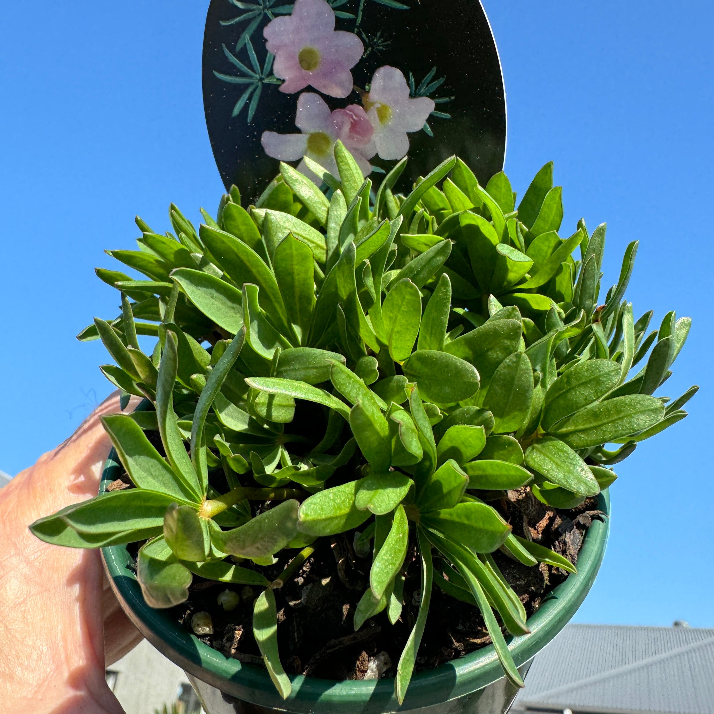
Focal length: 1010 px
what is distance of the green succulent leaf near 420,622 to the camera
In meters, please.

0.248 meters

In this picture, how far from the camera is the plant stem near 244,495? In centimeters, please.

25.8 centimeters

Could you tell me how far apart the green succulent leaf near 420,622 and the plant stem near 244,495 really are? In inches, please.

2.1 inches

